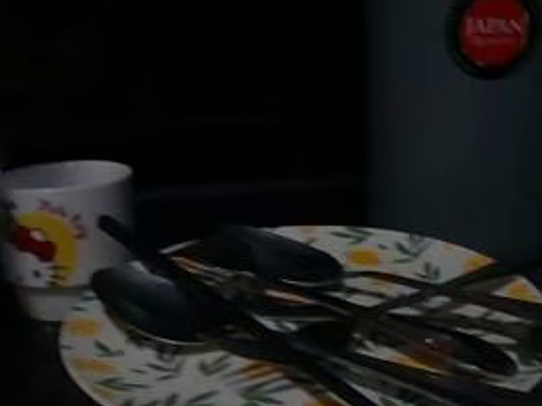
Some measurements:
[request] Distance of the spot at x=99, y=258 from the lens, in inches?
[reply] Approximately 17.5 in.
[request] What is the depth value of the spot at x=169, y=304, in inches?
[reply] Approximately 12.7 in.
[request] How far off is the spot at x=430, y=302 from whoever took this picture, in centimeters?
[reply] Approximately 31.8 cm.
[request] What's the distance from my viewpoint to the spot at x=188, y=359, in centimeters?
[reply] Approximately 30.3 cm.
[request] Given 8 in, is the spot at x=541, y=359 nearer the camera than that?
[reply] No.
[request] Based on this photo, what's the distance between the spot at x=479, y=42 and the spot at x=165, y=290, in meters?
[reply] Approximately 0.210 m.
